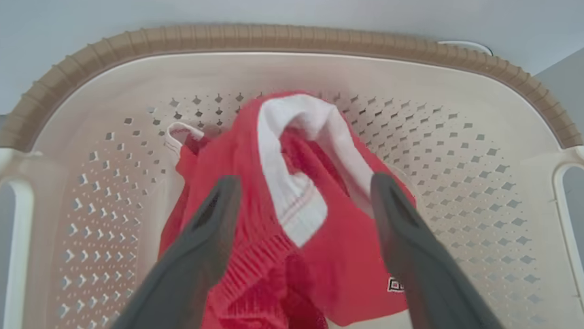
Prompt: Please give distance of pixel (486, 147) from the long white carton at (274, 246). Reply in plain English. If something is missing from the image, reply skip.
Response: skip

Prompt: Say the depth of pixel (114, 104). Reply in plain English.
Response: 192 mm.

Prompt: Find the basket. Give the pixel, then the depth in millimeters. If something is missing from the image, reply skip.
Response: (279, 37), 180 mm

